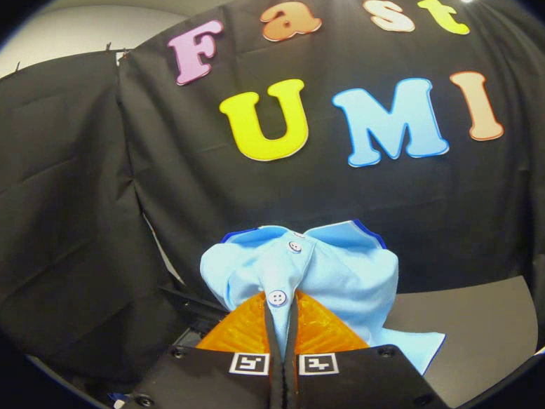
[request] Depth of pixel [193, 75] from the viewer?
[A] 1.635 metres [B] 0.770 metres
[reply] [B] 0.770 metres
[request] How far from the camera would you say pixel [171, 316] is?
[A] 0.487 metres [B] 1.643 metres [C] 0.895 metres [D] 0.265 metres
[reply] [C] 0.895 metres
[request] Judge whether pixel [470, 225] lies more than 0.3 metres away from the camera.
[A] No [B] Yes
[reply] [B] Yes
[request] Which would the camera see as farther away: pixel [380, 80] or pixel [414, 315]?
[A] pixel [414, 315] [B] pixel [380, 80]
[reply] [B] pixel [380, 80]
